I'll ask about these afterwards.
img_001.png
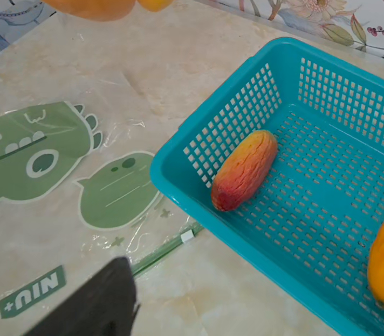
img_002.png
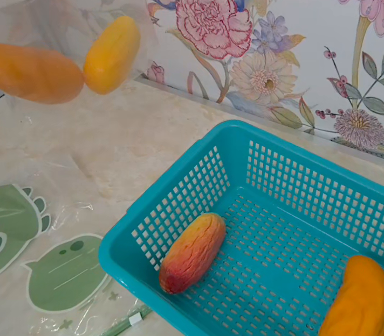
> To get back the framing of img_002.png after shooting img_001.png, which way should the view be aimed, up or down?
up
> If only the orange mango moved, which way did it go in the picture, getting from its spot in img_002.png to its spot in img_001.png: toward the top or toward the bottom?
toward the top
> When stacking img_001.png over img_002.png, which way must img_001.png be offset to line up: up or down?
down
